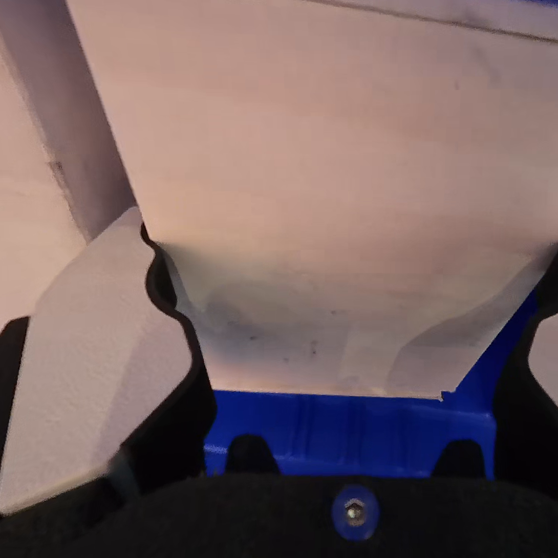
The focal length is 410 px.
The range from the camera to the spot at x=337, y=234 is ten centimetres.
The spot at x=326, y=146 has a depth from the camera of eight centimetres.
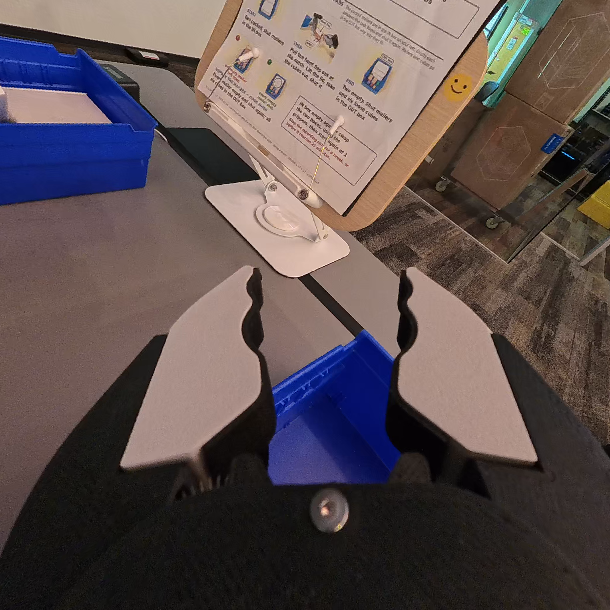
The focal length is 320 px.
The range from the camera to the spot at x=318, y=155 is thirty-six centimetres.
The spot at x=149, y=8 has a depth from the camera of two hundred forty-seven centimetres.
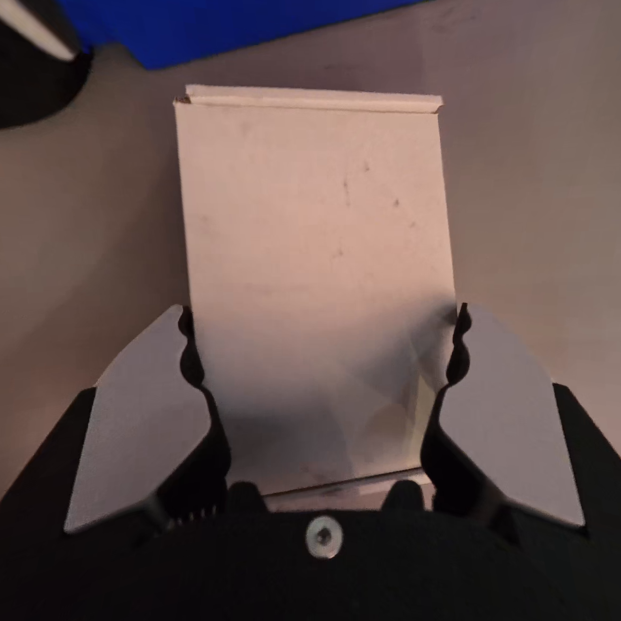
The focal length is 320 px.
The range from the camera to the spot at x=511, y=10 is eighteen centimetres.
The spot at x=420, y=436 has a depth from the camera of twelve centimetres.
